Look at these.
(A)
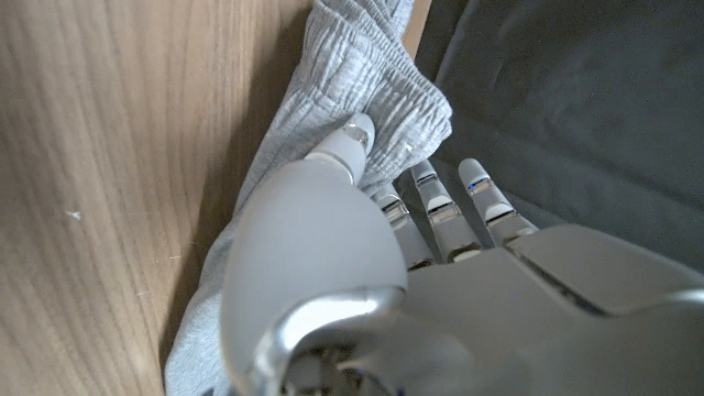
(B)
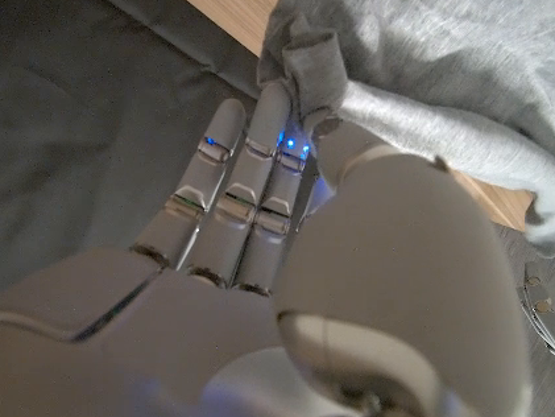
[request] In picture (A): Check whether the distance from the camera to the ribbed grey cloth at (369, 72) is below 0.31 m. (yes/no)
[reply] Yes
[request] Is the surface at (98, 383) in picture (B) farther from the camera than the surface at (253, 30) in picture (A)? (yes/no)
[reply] No
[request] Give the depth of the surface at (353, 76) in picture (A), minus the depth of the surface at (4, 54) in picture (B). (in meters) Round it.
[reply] -0.15 m
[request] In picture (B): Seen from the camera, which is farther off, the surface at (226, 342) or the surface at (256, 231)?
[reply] The surface at (256, 231)
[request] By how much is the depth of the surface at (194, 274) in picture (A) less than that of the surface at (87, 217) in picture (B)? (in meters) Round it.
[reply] 0.15 m
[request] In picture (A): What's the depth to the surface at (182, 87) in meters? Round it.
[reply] 0.14 m
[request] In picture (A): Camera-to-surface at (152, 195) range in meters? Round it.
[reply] 0.14 m
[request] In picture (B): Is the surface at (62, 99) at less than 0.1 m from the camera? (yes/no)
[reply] No
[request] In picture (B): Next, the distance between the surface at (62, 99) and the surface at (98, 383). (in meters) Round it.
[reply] 0.35 m
